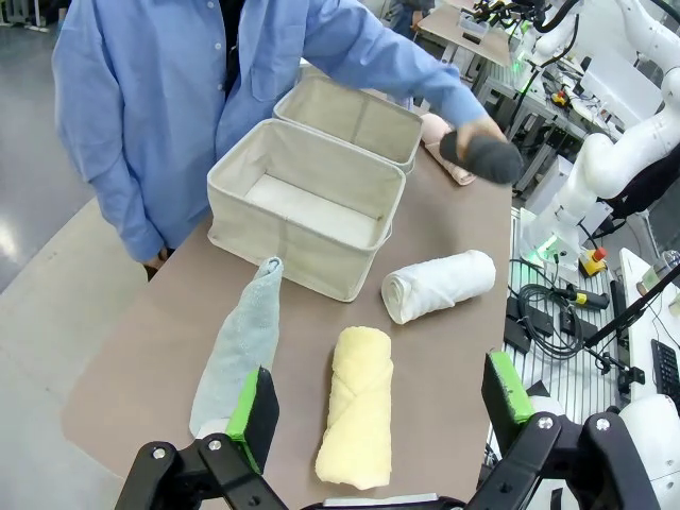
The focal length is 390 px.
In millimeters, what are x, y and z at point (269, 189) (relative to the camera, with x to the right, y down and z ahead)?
(-136, -138, 743)

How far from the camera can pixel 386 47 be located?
635mm

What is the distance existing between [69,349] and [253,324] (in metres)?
1.305

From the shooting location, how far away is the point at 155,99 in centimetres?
50.9

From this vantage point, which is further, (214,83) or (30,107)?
(30,107)

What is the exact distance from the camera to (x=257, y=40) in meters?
0.553

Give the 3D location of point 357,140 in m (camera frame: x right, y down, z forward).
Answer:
(0.046, -0.287, 0.900)

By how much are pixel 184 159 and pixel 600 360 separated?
104.8cm

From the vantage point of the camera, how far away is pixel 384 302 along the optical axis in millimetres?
655

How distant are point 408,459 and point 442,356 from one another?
0.189m

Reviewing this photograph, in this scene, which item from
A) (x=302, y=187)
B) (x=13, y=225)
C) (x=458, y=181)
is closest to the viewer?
(x=302, y=187)

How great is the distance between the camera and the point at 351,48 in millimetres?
649

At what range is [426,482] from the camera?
0.484 metres

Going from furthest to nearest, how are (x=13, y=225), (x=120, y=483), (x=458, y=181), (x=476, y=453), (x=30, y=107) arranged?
(x=30, y=107) → (x=13, y=225) → (x=120, y=483) → (x=458, y=181) → (x=476, y=453)

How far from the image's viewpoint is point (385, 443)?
0.450 m

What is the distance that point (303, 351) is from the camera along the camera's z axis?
1.869 feet

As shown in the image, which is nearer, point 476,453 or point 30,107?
point 476,453

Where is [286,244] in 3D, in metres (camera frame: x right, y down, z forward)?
(-0.078, -0.022, 0.575)

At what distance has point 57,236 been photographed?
1519 mm

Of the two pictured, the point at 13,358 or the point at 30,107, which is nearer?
the point at 13,358

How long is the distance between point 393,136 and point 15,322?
1645 mm

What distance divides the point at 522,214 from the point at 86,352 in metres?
1.677

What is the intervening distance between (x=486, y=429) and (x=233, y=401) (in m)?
0.400
